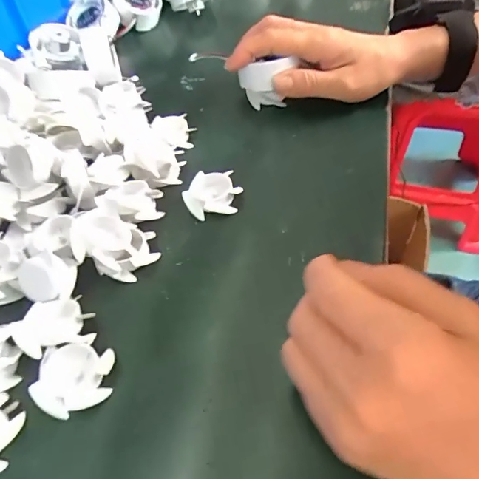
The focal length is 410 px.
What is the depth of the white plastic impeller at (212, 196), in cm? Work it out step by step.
Edge pixels: (181, 192), (242, 192)
Actual size ~ 4.3 cm
Size in pixels = 242 - 181 = 61 px
Distance = focal length * actual size / size in pixels = 410 * 4.3 / 61 = 28.9 cm
